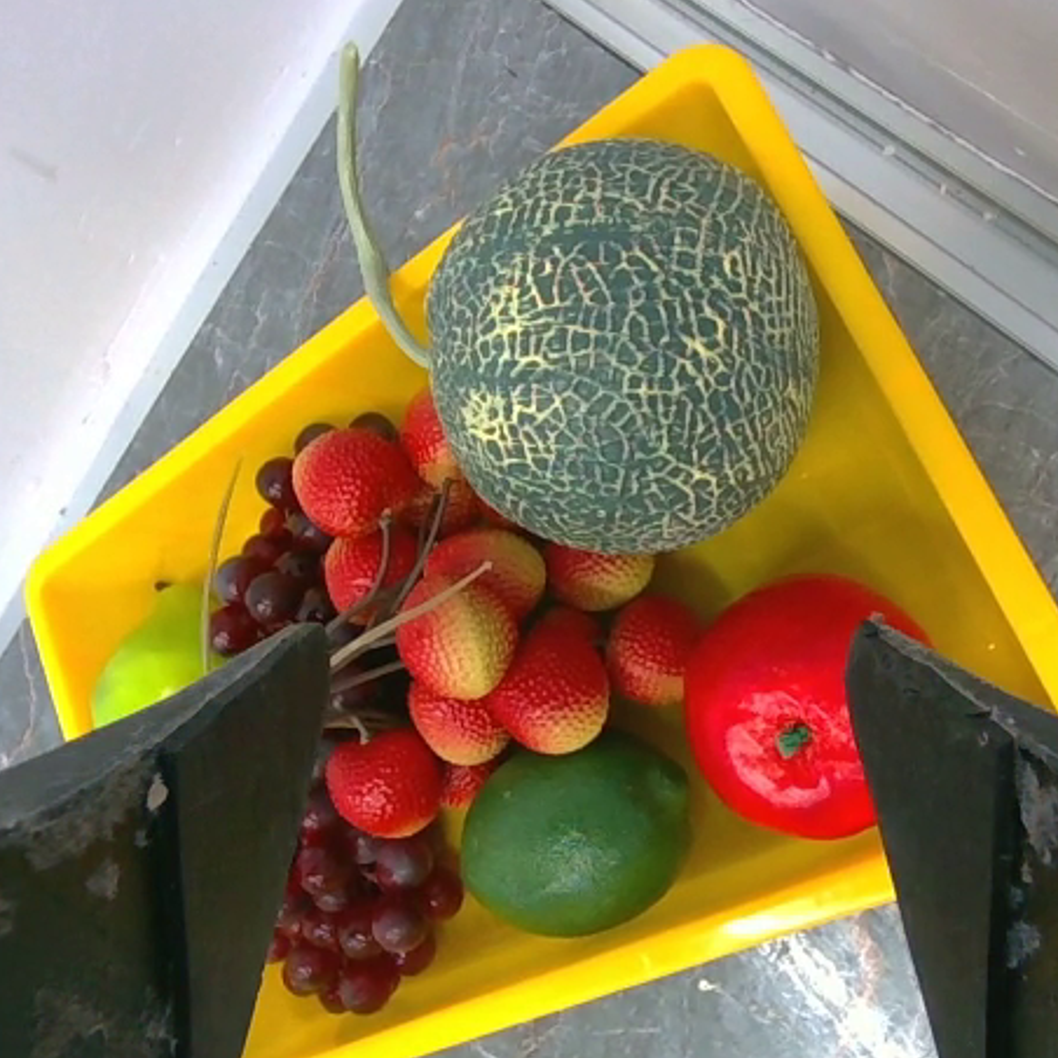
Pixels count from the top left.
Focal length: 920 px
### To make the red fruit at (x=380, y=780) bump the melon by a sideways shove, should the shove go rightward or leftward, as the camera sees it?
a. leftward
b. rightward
b

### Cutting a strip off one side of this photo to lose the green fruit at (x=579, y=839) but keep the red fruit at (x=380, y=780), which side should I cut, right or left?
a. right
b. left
a

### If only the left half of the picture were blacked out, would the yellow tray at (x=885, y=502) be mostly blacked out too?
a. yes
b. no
b

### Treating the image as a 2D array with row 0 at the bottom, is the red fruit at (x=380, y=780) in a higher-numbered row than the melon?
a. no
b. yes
a

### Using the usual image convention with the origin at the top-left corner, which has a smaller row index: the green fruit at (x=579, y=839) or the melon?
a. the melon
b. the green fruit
a

